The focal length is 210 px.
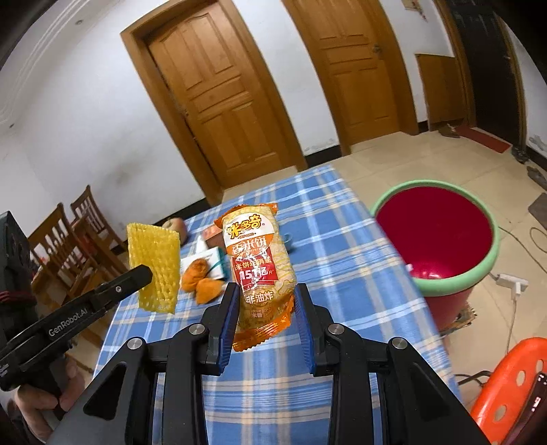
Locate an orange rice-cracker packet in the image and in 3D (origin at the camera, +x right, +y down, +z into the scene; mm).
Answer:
(262,270), at (-4, 21, 121)

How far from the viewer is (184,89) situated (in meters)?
1.51

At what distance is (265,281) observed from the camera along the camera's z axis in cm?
11.9

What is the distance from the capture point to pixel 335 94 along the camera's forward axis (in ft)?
5.25

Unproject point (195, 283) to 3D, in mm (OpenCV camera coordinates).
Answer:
(-109, 73, 294)

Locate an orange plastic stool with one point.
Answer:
[513,380]

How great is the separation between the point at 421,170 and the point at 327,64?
4.082 feet

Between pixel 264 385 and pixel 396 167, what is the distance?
1.66 meters

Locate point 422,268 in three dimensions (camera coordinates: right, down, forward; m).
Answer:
(0.383, 0.087, 0.422)

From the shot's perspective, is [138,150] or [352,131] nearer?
[138,150]

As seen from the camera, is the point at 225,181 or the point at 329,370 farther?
the point at 225,181

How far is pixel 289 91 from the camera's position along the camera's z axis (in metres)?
1.41

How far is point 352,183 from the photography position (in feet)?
4.56

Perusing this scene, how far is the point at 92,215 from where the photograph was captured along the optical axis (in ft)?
4.92

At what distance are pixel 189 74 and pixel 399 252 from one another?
2076 mm

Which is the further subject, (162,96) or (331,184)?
(162,96)

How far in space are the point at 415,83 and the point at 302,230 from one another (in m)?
2.26

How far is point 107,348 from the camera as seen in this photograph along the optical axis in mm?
277

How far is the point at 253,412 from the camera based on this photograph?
0.15 m
